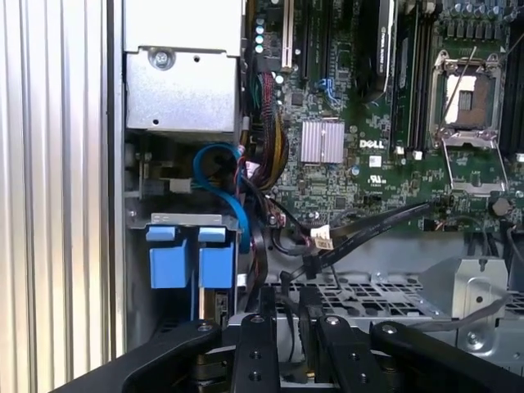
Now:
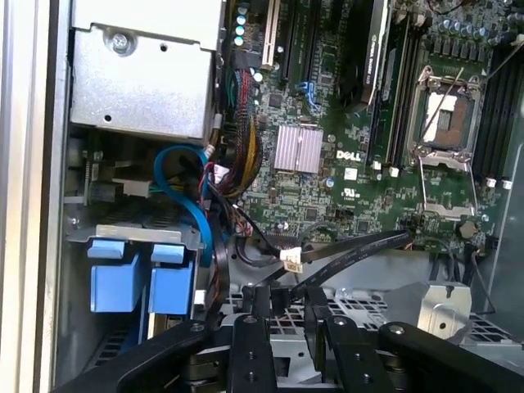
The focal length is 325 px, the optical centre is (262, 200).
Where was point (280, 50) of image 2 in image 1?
[297, 52]
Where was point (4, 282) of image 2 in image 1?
[72, 282]
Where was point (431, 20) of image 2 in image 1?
[441, 6]
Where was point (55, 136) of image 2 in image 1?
[115, 140]
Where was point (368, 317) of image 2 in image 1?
[404, 297]
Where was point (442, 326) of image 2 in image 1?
[479, 300]
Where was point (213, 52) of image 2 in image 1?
[237, 58]
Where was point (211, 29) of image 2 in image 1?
[234, 39]
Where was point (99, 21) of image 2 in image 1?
[144, 44]
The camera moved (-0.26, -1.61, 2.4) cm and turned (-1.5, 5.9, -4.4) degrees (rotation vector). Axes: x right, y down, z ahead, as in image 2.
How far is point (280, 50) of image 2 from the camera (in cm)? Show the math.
In image 1: (297, 52)
Lens distortion: small
Without the rotation = (297, 52) rotated by (1.5, -5.9, 4.4) degrees = (275, 45)
Parallax in x = 275 - 280 = -5 px, too small to triangulate
Depth by eye ≈ 29.0 cm
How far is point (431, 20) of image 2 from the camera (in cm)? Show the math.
In image 1: (441, 6)
Lens distortion: small
Without the rotation = (441, 6) rotated by (1.5, -5.9, 4.4) degrees = (416, 17)
Parallax in x = 416 - 431 = -15 px
Pixels from centre = 416 - 262 = 154 px
Depth = (focal length * move right - pixels from centre * move ahead) / parallax = (325 * (-0.26) - 154 * 2.4) / (-15) = (-84.5 - 369.6) / (-15) = -454.1 / (-15) = 30.3 cm
